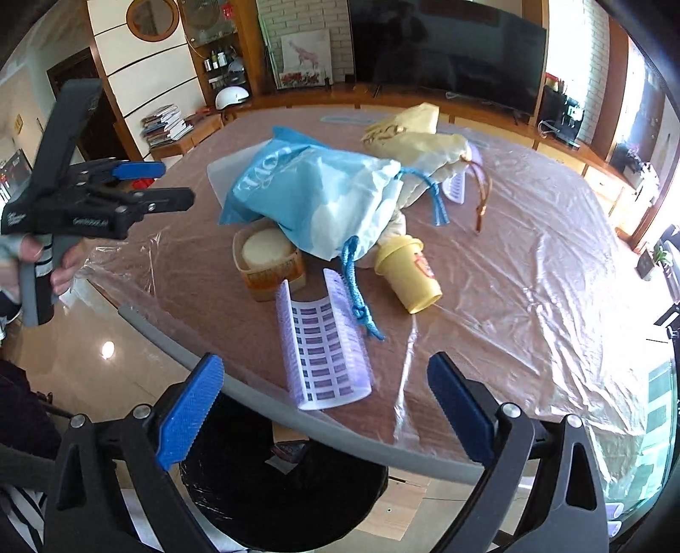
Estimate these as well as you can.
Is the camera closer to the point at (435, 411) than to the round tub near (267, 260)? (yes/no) Yes.
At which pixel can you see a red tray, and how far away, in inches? The camera can't see the red tray from here.
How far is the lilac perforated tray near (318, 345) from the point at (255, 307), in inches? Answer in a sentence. The distance of the lilac perforated tray near (318, 345) from the point at (255, 307) is about 2.5 inches.
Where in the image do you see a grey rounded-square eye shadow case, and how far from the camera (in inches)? No grey rounded-square eye shadow case in view, so I can't say.
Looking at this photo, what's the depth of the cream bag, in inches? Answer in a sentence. The cream bag appears at a camera distance of 7.7 inches.
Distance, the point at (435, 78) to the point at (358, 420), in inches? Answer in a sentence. The vector from the point at (435, 78) to the point at (358, 420) has a length of 71.9 inches.
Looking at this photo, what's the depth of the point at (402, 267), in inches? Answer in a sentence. The point at (402, 267) sits 6.1 inches from the camera.
